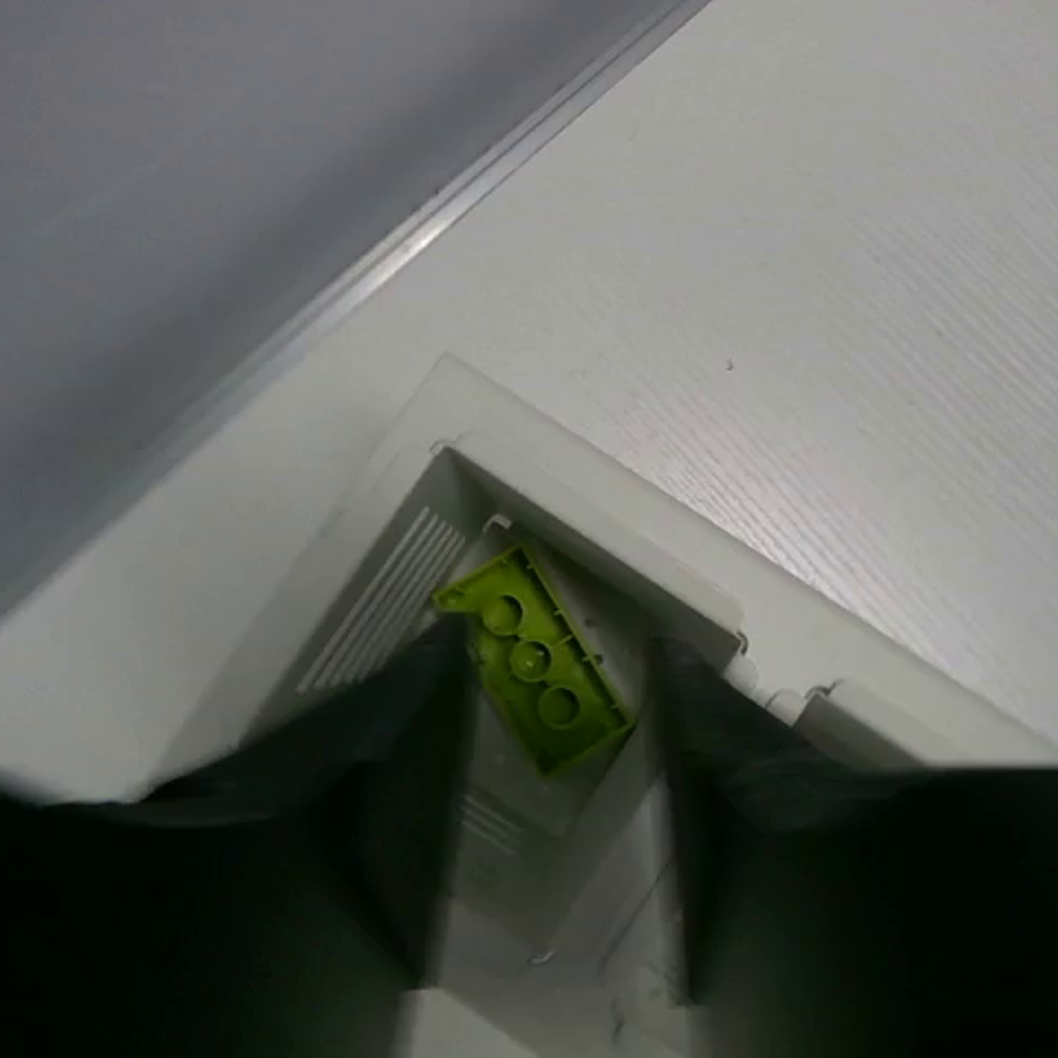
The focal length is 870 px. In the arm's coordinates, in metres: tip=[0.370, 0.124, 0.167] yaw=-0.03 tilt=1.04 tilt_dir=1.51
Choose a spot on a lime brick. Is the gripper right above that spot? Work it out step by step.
Lime brick: at (532, 655)
Where the gripper would land: (555, 647)
Offset right in the image ≈ -0.006 m
Offset up in the image ≈ -0.002 m
Image right, in the arm's axes = (cos(yaw), sin(yaw)) = (cos(-0.03), sin(-0.03)) = (1.000, -0.030)
Image up, in the arm's axes = (-sin(yaw), cos(yaw)) = (0.030, 1.000)
Move = offset right * image right + offset up * image up = -0.006 * (1.000, -0.030) + (-0.002) * (0.030, 1.000) = (-0.006, -0.002) m
New position = tip + move = (0.370, 0.124) + (-0.006, -0.002) = (0.364, 0.122) m
Distance to move = sqrt((-0.006)^2 + (-0.002)^2) = 0.006 m
Lined up (within 0.02 m)? 0.006 < 0.02, so yes
